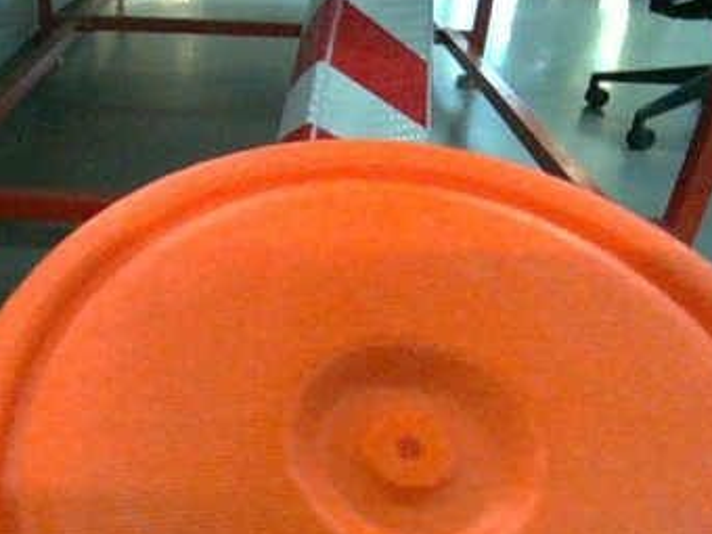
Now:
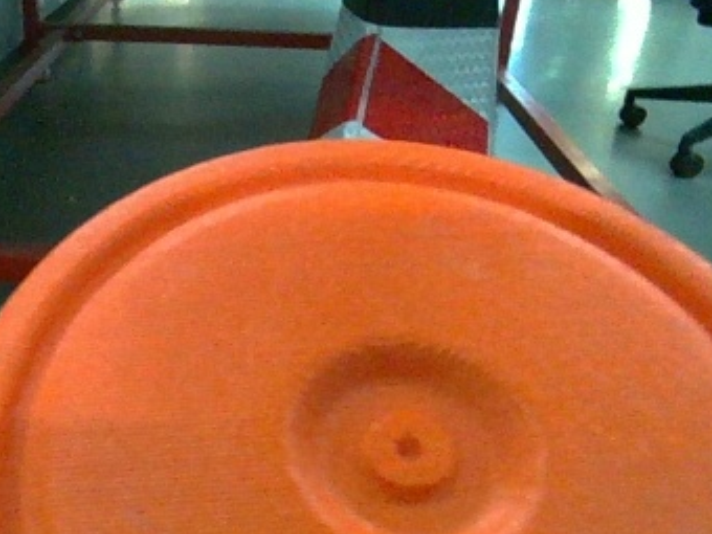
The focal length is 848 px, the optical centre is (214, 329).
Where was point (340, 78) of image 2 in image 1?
[311, 35]
